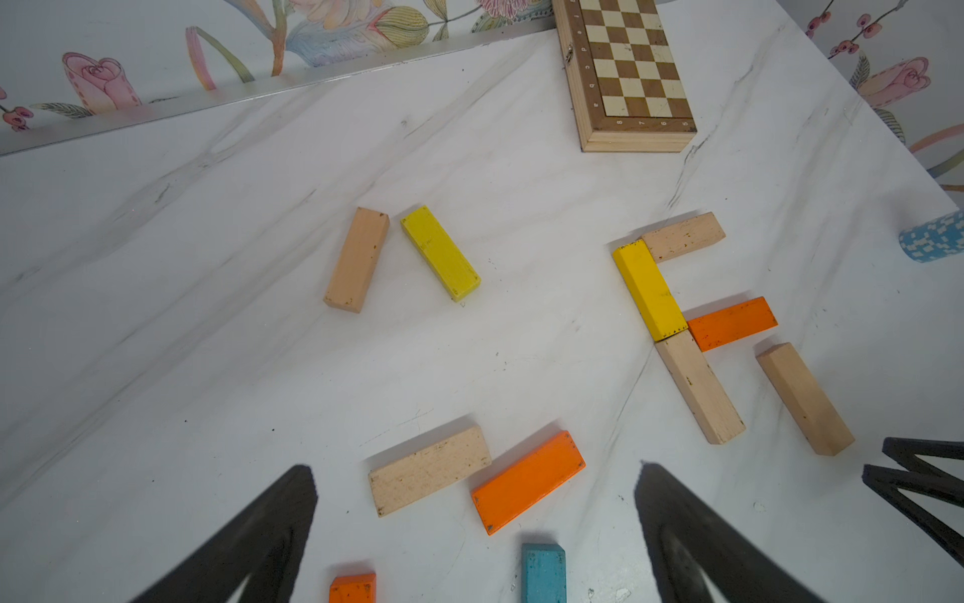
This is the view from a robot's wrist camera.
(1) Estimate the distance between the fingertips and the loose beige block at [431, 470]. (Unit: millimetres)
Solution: 176
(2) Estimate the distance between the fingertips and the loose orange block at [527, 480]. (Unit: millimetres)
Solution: 185
